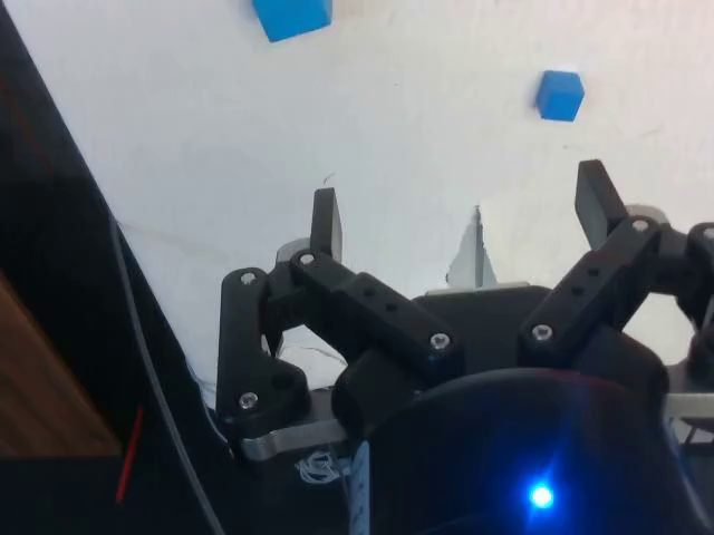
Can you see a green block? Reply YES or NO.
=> NO.
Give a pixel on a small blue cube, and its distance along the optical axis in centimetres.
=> x=560, y=95, 56 cm
